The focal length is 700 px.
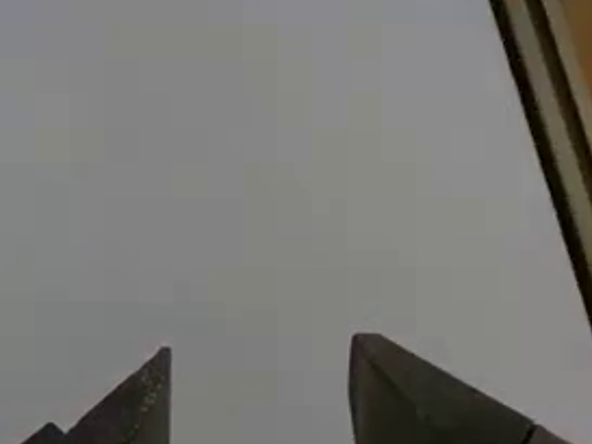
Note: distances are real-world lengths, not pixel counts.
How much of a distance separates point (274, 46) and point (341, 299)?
0.252 feet

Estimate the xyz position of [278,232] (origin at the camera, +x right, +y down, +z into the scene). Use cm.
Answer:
(-0.6, 0.3, 19.5)

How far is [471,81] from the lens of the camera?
0.234m

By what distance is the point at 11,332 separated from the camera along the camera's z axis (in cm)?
16.2

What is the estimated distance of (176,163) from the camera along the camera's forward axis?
189 mm

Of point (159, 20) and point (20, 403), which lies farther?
point (159, 20)

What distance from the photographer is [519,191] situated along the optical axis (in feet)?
0.750

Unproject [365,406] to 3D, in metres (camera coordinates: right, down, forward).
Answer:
(0.009, 0.025, 0.095)

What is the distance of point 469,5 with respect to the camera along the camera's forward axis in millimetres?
242

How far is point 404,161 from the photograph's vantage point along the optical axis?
0.216 metres

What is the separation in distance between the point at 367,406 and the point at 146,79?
0.128 meters

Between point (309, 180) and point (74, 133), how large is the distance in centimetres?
6.7

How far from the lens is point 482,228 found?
220 mm

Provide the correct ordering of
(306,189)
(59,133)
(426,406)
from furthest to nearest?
(306,189)
(59,133)
(426,406)

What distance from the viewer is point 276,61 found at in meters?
0.209

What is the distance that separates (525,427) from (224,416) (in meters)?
0.112

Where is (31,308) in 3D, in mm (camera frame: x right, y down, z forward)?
(-66, 21, 165)

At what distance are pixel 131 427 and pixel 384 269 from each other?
0.138 meters

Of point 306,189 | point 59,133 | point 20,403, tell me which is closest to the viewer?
point 20,403

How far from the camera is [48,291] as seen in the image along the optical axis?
168 millimetres

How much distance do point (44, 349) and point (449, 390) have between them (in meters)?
0.112

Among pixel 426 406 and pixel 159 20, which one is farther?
pixel 159 20

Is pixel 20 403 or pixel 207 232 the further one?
pixel 207 232
